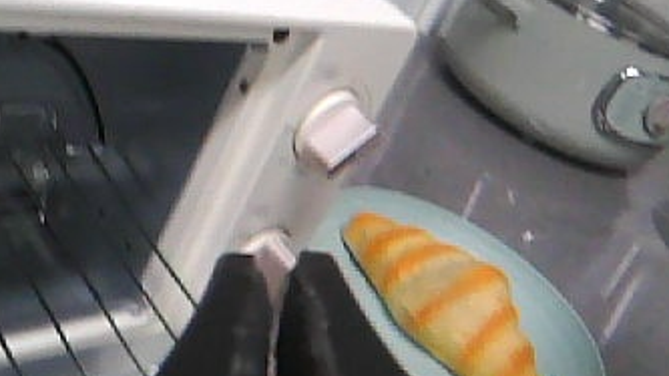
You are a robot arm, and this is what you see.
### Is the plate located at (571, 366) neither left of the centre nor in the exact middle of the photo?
yes

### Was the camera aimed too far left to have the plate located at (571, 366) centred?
yes

